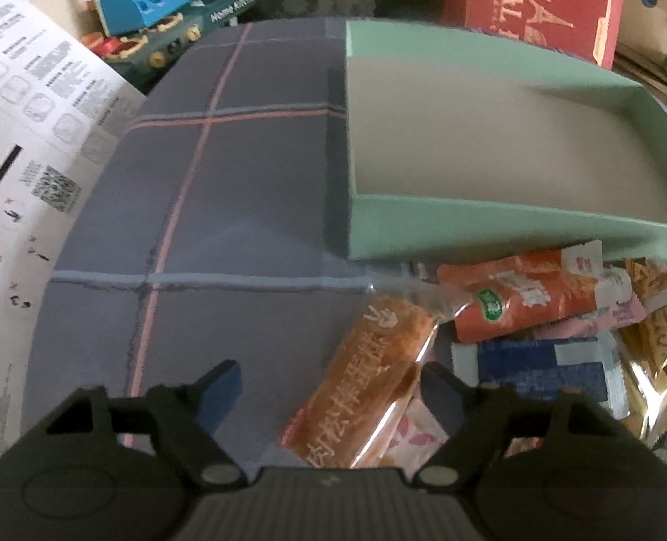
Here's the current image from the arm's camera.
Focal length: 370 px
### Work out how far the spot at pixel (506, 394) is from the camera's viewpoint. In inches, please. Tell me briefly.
Looks like 3.8 in.

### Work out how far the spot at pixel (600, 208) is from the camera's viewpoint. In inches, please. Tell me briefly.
Looks like 9.9 in.

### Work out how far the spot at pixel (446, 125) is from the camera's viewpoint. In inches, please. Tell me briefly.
Looks like 11.3 in.

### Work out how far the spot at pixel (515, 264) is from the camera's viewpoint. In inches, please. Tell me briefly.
Looks like 8.3 in.

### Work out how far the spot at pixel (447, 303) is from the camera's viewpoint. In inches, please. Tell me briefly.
Looks like 7.5 in.

